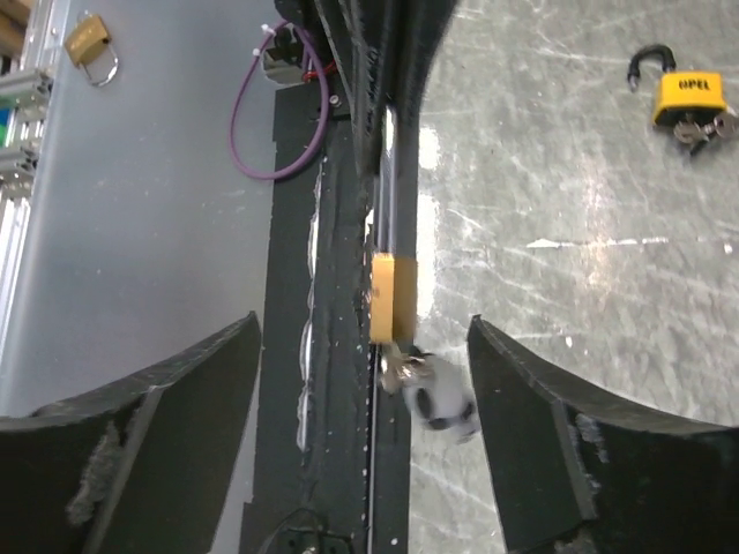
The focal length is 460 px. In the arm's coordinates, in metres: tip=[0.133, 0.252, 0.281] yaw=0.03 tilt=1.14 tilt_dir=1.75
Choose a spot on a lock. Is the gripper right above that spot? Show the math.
Lock: pixel (691, 109)
Going straight down, the gripper lands at: (467, 364)
Error right in the image ≈ 0.190 m
Error up in the image ≈ 0.198 m
Image right, in the arm's axes = (cos(yaw), sin(yaw)) = (cos(0.03), sin(0.03)) = (1.000, 0.030)
Image up, in the arm's axes = (-sin(yaw), cos(yaw)) = (-0.030, 1.000)
Move = error right * image right + error up * image up = 0.190 * (1.000, 0.030) + 0.198 * (-0.030, 1.000) = (0.184, 0.204) m
Goal = tip + move = (0.133, 0.252) + (0.184, 0.204) = (0.317, 0.456) m
Distance to move = sqrt(0.184^2 + 0.204^2) = 0.275 m
Lined up (within 0.02 m)? 0.275 >= 0.02, so no
